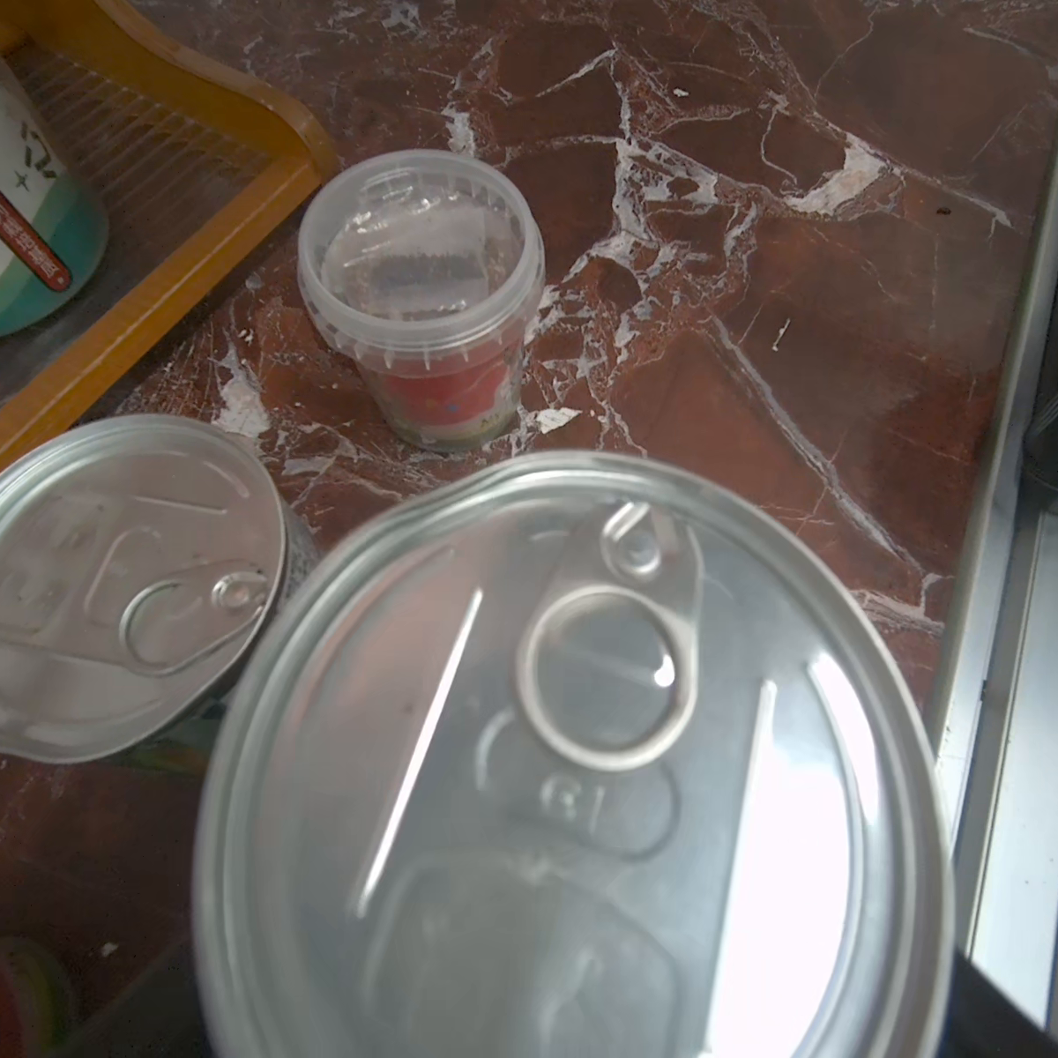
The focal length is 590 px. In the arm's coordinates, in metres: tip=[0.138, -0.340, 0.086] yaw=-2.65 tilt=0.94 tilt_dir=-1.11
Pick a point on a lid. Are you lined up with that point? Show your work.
Lid: pixel (707, 831)
Going straight down, the gripper lands at: (560, 860)
Offset right in the picture ≈ 0.015 m
Offset up in the picture ≈ 0.003 m
Picture right, in the arm's axes = (cos(yaw), sin(yaw)) = (cos(-2.65), sin(-2.65)) = (-0.882, -0.472)
Picture up, in the arm's axes = (-sin(yaw), cos(yaw)) = (0.472, -0.882)
Move = offset right × picture right + offset up × picture up = 0.015 × (-0.882, -0.472) + 0.003 × (0.472, -0.882) = (-0.012, -0.010) m
New position = tip + move = (0.138, -0.340) + (-0.012, -0.010) = (0.126, -0.350) m
Distance to move = √((-0.012)² + (-0.010)²) = 0.016 m
Lined up (within 0.02 m)? 0.016 < 0.02, so yes
